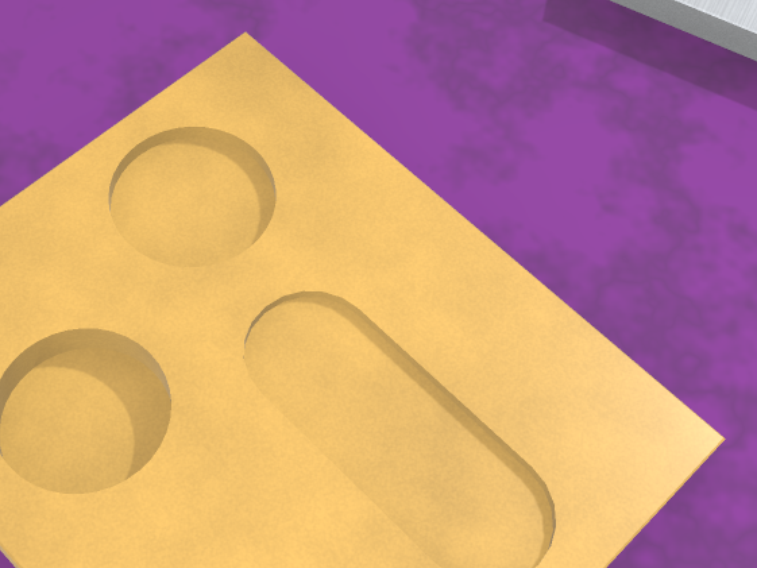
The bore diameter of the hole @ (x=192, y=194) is 43 mm.
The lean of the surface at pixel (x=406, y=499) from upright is 90°.
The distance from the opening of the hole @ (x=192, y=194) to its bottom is 5 mm.
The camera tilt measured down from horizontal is 61°.
